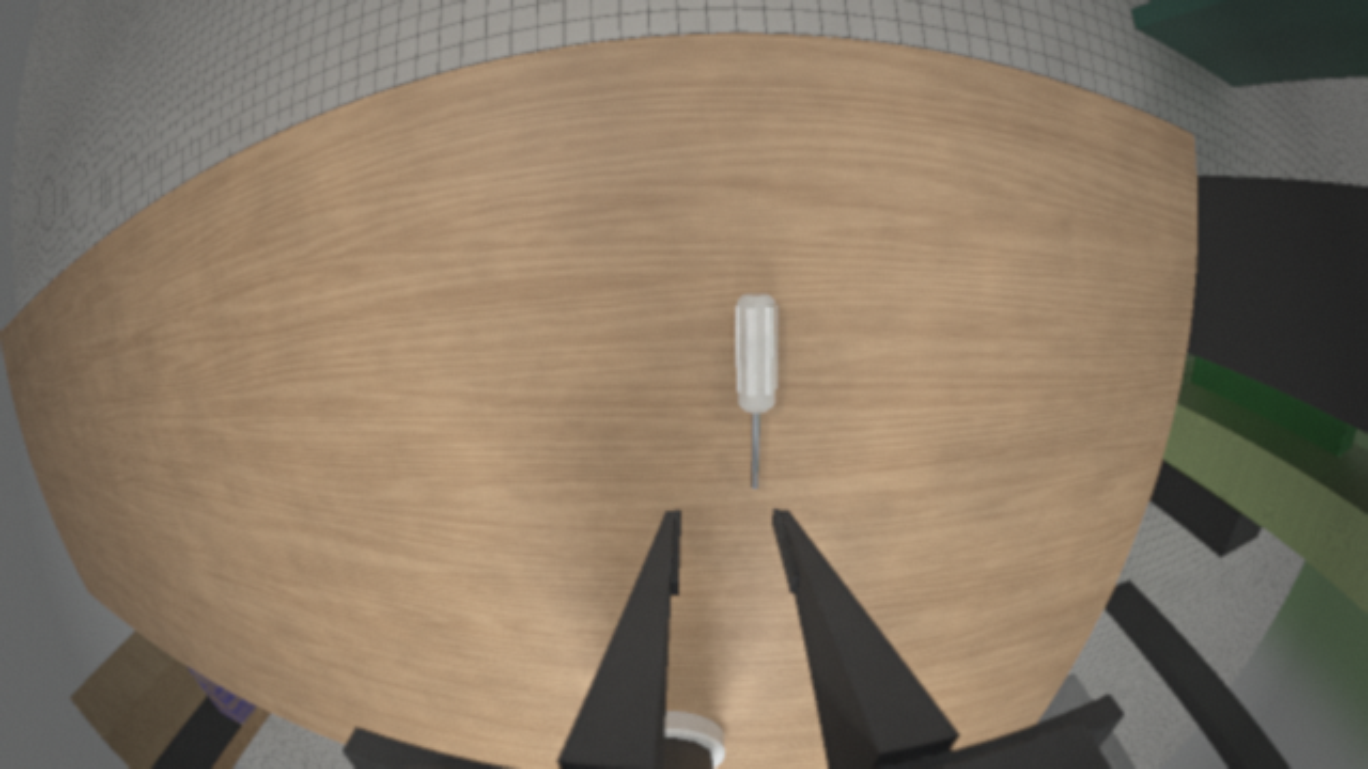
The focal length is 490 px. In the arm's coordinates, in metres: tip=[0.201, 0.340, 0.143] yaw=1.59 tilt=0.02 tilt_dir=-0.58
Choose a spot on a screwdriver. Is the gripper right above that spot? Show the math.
Screwdriver: at (755, 364)
Going straight down, the gripper lands at: (713, 385)
Error right in the image ~ 0.018 m
Error up in the image ~ 0.017 m
Image right, in the arm's axes = (cos(yaw), sin(yaw)) = (cos(1.59), sin(1.59)) = (-0.019, 1.000)
Image up, in the arm's axes = (-sin(yaw), cos(yaw)) = (-1.000, -0.019)
Move = error right * image right + error up * image up = 0.018 * (-0.019, 1.000) + 0.017 * (-1.000, -0.019) = (-0.017, 0.018) m
Target = tip + move = (0.201, 0.340) + (-0.017, 0.018) = (0.184, 0.358) m
Length of the move = sqrt((-0.017)**2 + 0.018**2) = 0.025 m
Lined up (within 0.02 m)? 0.025 >= 0.02, so no
